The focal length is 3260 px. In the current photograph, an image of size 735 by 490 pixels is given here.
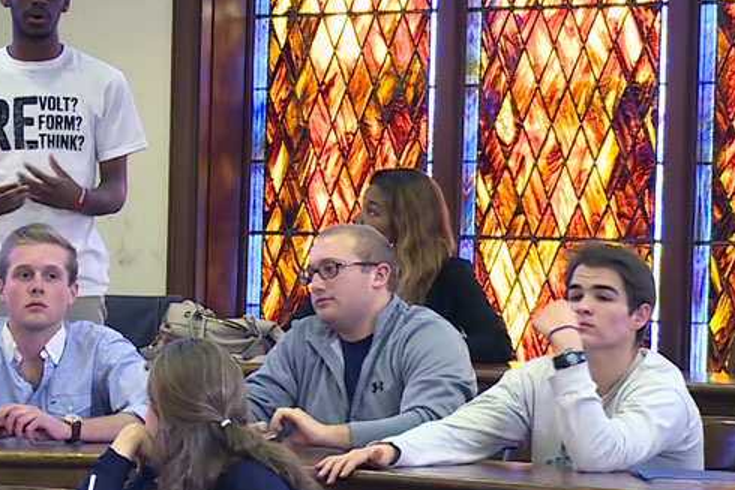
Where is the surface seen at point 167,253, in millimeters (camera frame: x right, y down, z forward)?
(-801, 36, 13027)

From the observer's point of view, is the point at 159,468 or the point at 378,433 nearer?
the point at 159,468

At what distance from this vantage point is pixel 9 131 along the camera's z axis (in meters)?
8.54

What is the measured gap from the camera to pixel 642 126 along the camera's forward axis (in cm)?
1224

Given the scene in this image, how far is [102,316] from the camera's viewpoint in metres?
8.55

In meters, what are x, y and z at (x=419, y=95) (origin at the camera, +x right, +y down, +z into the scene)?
(0.20, -0.59, 12.88)

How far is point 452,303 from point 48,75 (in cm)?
160

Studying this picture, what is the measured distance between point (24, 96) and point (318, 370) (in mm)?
1298

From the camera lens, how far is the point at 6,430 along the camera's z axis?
7019 mm

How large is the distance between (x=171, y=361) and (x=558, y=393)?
4.36ft

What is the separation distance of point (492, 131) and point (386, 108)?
50cm

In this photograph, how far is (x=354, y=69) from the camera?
13.1 m

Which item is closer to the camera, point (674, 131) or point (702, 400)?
point (702, 400)

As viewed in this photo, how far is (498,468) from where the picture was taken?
6497mm

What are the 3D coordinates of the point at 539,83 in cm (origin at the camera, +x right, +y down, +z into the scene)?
(66, -62, 1253)

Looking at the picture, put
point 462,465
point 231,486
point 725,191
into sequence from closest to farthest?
point 231,486
point 462,465
point 725,191

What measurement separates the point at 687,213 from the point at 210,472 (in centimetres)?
704

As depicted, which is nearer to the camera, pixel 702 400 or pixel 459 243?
pixel 702 400

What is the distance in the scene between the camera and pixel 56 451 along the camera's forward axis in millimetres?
6565

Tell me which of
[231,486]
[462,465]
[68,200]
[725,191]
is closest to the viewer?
[231,486]

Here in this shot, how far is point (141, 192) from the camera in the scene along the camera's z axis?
13097 mm

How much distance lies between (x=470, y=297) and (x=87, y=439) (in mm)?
2577

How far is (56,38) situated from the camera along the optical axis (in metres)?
8.73
